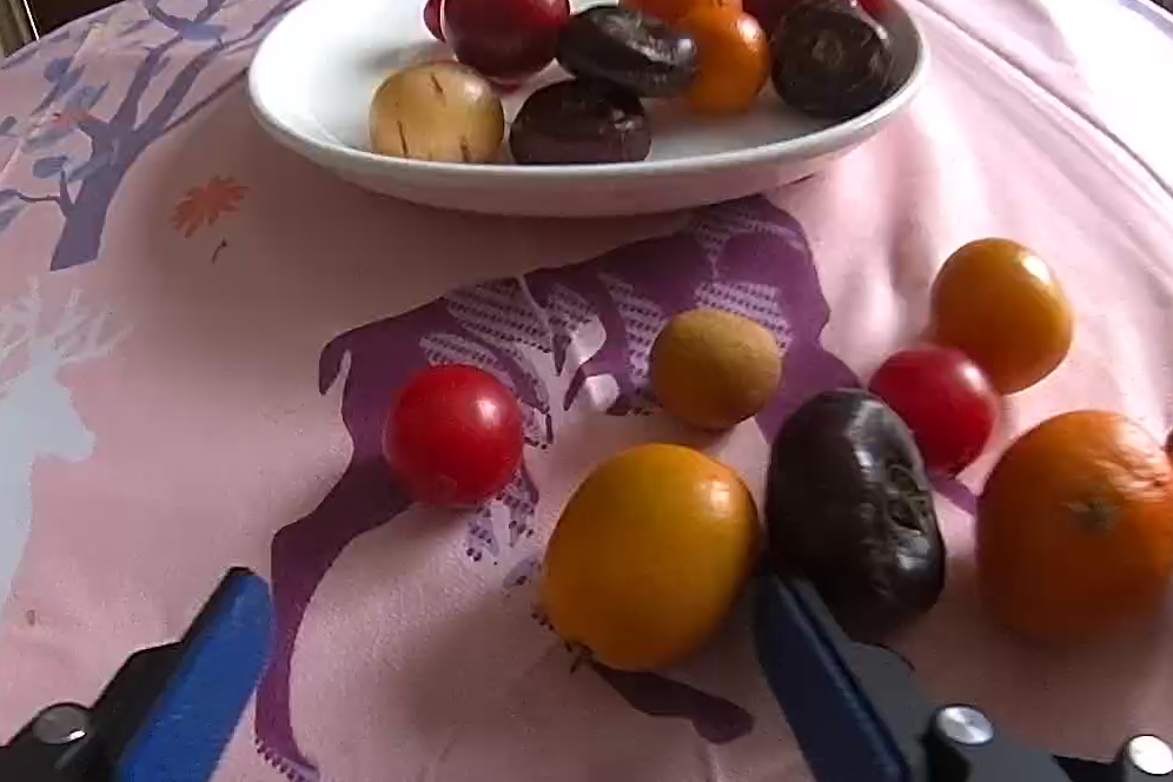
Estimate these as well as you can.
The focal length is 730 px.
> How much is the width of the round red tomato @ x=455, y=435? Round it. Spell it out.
three centimetres
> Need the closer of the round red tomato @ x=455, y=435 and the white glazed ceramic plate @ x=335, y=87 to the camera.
the round red tomato
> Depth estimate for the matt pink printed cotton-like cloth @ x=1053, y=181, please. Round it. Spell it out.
twenty centimetres
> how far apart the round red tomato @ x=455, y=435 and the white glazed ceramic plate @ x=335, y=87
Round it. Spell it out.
nineteen centimetres
